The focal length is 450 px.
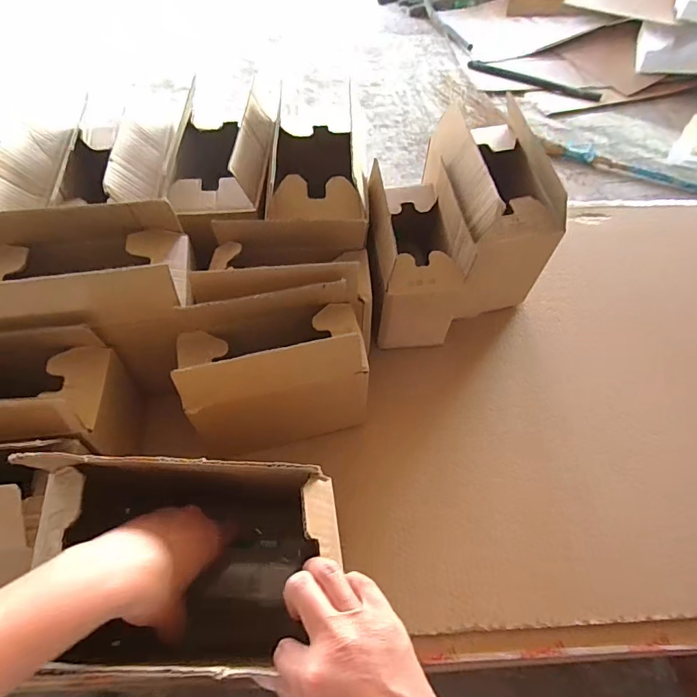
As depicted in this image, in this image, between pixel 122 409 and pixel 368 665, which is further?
pixel 122 409

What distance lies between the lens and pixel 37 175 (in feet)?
1.882

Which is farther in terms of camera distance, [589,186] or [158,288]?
[589,186]

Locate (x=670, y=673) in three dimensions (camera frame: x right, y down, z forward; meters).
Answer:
(0.755, 0.761, 1.053)

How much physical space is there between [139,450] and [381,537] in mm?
318

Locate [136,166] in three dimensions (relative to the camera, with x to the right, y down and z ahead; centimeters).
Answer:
(-27.3, -23.5, 58.0)

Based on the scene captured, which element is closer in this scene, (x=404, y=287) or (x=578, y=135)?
(x=404, y=287)

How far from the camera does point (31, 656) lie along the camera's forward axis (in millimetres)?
226

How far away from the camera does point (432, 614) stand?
47.1cm

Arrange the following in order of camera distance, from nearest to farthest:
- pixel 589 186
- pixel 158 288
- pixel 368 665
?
pixel 368 665 → pixel 158 288 → pixel 589 186

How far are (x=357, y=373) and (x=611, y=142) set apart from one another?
254.5 centimetres

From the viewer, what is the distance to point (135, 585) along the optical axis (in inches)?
10.61

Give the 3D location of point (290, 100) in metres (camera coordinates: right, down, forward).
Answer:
(-0.313, -1.341, 2.428)

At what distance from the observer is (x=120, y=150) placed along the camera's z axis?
56.4 cm

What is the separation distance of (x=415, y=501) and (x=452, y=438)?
0.315 feet

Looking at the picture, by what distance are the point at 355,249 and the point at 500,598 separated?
43.3cm

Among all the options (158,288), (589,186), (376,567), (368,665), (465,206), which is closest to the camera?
(368,665)

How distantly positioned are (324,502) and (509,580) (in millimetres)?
276

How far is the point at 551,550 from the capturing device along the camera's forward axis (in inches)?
19.88

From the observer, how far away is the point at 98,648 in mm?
427

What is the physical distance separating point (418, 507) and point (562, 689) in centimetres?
92.3

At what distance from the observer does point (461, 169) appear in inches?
23.16

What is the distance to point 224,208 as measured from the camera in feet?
1.938
